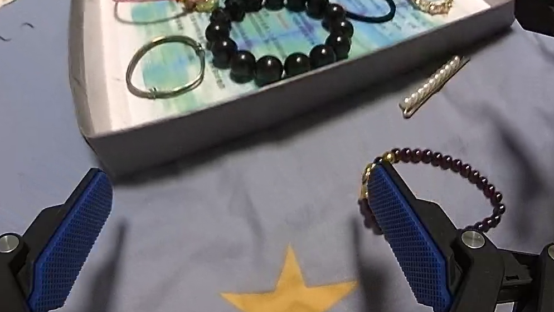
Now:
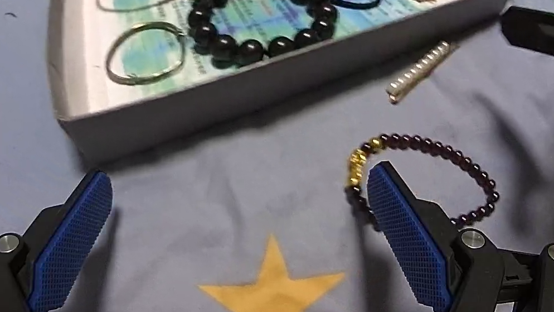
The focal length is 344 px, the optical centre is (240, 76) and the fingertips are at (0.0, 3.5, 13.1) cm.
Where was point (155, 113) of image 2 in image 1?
[177, 129]
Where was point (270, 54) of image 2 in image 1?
[288, 71]
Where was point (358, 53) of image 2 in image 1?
[373, 70]
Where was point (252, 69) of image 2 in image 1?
[271, 88]
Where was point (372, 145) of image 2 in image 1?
[384, 160]
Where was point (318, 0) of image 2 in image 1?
[333, 15]
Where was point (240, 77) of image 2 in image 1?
[259, 95]
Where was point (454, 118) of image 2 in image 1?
[463, 131]
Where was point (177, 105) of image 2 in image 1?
[198, 121]
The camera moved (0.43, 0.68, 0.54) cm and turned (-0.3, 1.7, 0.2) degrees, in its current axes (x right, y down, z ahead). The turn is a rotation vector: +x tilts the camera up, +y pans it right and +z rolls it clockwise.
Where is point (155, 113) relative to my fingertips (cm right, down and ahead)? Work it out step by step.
Match in image 1: (177, 129)
Lens distortion: small
With the camera's turn undone = (177, 129) rotated by (0.3, -1.7, -0.2) degrees = (167, 128)
Shift in y = 128 - 113 = 15 px
Pixels from centre = 128 - 76 = 52 px
Depth = (focal length * move down - pixels from centre * move ahead) / shift = (344 * 0.68 - 52 * 0.54) / 15 = (233.92 - 28.08) / 15 = 205.84 / 15 = 13.7 cm
Right of the camera = (x - centre x) * depth / focal length = (155 - 240) * 13.7 / 344 = -3.4 cm
Down from the camera = (y - centre y) * depth / focal length = (113 - 76) * 13.7 / 344 = 1.5 cm
Offset = (right, down, depth) - fingertips = (-3.4, 1.5, 13.7) - (0.0, 3.5, 13.1) = (-3.4, -2.0, 0.6) cm
Between the fingers? maybe
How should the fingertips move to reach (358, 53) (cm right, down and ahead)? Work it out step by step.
Match in image 1: (373, 70)
Lens distortion: small
With the camera's turn undone = (373, 70) rotated by (0.3, -1.7, -0.2) degrees = (361, 68)
Shift in y = 68 - 53 = 15 px
Pixels from centre = 68 - 76 = -8 px
Depth = (focal length * move down - pixels from centre * move ahead) / shift = (344 * 0.68 - (-8) * 0.54) / 15 = (233.92 - (-4.32)) / 15 = 238.24 / 15 = 15.9 cm
Right of the camera ~ 5.7 cm
Down from the camera ~ -1.1 cm
Offset = (right, down, depth) - fingertips = (5.7, -1.1, 15.9) - (0.0, 3.5, 13.1) = (5.7, -4.6, 2.8) cm
Between the fingers? no
